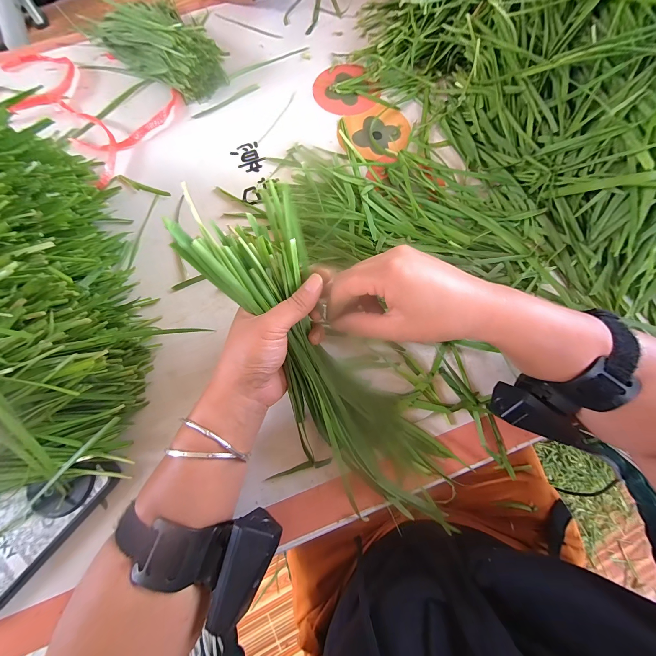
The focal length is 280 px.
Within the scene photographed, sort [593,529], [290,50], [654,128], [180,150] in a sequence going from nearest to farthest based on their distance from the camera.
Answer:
[654,128] < [180,150] < [290,50] < [593,529]

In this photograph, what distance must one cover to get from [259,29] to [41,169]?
40.0 centimetres

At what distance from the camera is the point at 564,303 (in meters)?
0.29

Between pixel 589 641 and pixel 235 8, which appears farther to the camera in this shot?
pixel 235 8

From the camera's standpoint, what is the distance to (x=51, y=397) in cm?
24.3

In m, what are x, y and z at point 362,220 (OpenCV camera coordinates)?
(0.038, -0.119, 0.310)

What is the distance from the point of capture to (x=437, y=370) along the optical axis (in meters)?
0.28

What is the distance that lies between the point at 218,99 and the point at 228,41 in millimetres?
121

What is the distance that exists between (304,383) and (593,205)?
33.0 cm

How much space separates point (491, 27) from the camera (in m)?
0.33

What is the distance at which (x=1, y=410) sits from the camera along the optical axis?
0.697ft

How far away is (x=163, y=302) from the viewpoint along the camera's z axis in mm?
311

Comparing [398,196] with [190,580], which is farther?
[398,196]

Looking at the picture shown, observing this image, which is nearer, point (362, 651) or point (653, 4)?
point (362, 651)

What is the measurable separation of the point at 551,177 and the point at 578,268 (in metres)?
0.10

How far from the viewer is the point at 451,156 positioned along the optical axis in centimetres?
35.1

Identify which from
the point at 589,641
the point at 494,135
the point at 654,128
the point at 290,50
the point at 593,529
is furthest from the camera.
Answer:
the point at 593,529

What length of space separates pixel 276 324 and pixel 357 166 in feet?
0.81

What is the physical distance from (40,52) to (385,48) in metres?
0.53

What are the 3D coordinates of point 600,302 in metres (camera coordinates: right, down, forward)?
(0.281, -0.026, 0.289)

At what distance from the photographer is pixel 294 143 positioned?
1.192ft

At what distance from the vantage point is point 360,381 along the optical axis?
10.61 inches

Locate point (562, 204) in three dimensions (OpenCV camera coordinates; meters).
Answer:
(0.246, -0.129, 0.294)
